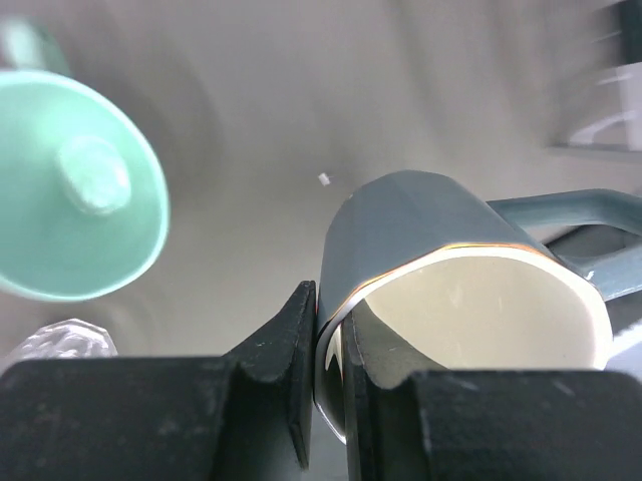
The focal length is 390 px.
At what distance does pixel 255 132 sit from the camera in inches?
9.09

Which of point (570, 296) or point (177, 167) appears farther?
point (177, 167)

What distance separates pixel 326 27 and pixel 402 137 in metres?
0.080

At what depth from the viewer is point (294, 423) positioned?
0.072 metres

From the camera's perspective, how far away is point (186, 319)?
25.4 centimetres

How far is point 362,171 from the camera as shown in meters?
0.253

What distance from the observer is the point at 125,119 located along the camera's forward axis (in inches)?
6.25

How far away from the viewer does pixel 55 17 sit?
0.634 ft

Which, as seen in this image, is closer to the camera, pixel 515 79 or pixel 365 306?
pixel 365 306

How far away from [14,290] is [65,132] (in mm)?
80

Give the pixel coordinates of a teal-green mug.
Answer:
(70,190)

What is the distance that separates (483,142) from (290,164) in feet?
0.438

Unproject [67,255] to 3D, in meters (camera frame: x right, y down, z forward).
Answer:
(-0.127, 0.007, 0.191)

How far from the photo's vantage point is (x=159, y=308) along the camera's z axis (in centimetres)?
24.8

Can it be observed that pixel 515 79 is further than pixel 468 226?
Yes

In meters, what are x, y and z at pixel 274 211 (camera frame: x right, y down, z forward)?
(-0.033, -0.018, 0.247)

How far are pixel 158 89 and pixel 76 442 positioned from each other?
0.220 meters

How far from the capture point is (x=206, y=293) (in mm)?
252
